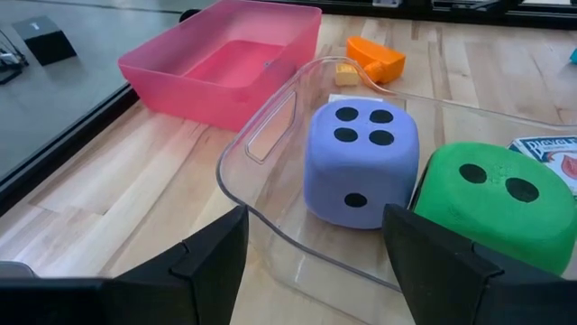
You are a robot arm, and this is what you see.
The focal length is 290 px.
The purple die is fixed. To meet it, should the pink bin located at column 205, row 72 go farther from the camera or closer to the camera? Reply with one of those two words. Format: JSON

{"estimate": "closer"}

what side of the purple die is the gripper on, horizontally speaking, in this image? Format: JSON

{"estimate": "left"}

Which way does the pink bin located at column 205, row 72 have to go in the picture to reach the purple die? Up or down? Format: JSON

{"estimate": "down"}

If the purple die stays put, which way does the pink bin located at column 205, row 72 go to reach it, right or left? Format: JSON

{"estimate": "right"}

